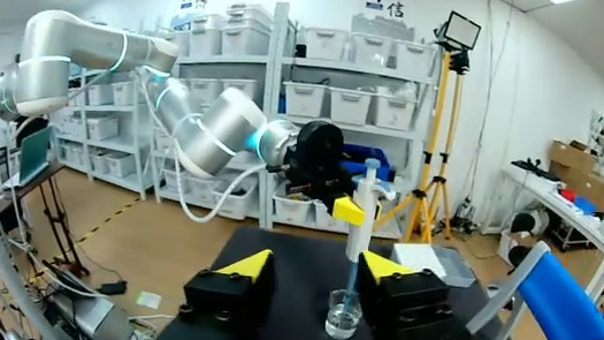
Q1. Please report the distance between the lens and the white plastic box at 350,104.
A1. 157 centimeters

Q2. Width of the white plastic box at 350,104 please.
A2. 25 centimeters

